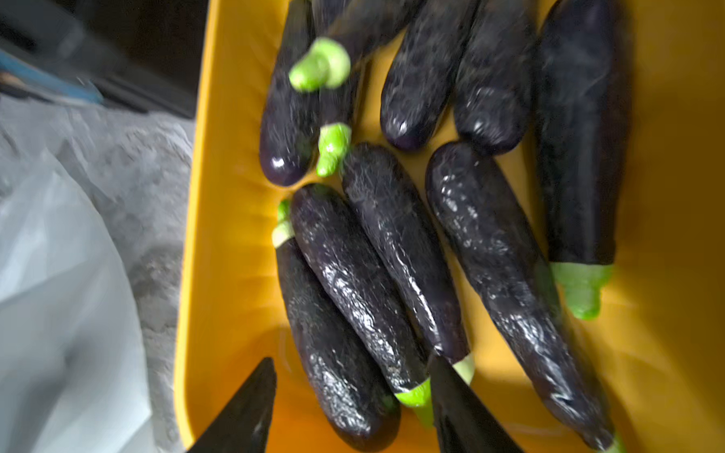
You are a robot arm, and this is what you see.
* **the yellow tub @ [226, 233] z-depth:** 0.18 m
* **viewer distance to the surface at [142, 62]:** 0.18 m
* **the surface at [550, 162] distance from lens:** 0.15 m
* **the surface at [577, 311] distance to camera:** 0.15 m
